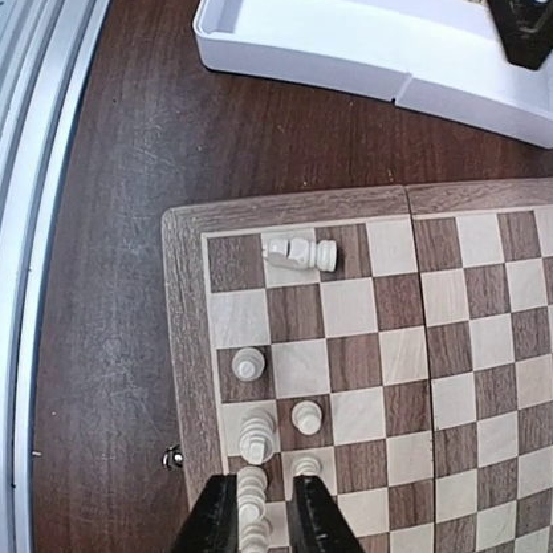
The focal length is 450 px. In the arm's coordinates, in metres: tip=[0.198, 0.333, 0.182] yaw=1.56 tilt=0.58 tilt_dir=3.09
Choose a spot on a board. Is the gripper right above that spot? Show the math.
Board: at (450, 352)
Where the gripper would land: (257, 402)
Error right in the image ~ 0.111 m
Error up in the image ~ 0.022 m
Image right, in the arm's axes = (cos(yaw), sin(yaw)) = (cos(1.56), sin(1.56)) = (0.011, 1.000)
Image up, in the arm's axes = (-sin(yaw), cos(yaw)) = (-1.000, 0.011)
Move = error right * image right + error up * image up = 0.111 * (0.011, 1.000) + 0.022 * (-1.000, 0.011) = (-0.021, 0.111) m
New position = tip + move = (0.198, 0.333) + (-0.021, 0.111) = (0.177, 0.444) m
Length of the move = sqrt((-0.021)**2 + 0.111**2) = 0.113 m
Lined up (within 0.02 m)? 0.113 >= 0.02, so no
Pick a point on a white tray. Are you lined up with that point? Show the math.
White tray: at (354, 17)
Where the gripper would land: (257, 402)
Error right in the image ~ 0.076 m
Error up in the image ~ 0.257 m
Image right, in the arm's axes = (cos(yaw), sin(yaw)) = (cos(1.56), sin(1.56)) = (0.011, 1.000)
Image up, in the arm's axes = (-sin(yaw), cos(yaw)) = (-1.000, 0.011)
Move = error right * image right + error up * image up = 0.076 * (0.011, 1.000) + 0.257 * (-1.000, 0.011) = (-0.256, 0.079) m
New position = tip + move = (0.198, 0.333) + (-0.256, 0.079) = (-0.058, 0.412) m
Length of the move = sqrt((-0.256)**2 + 0.079**2) = 0.268 m
Lined up (within 0.02 m)? 0.268 >= 0.02, so no
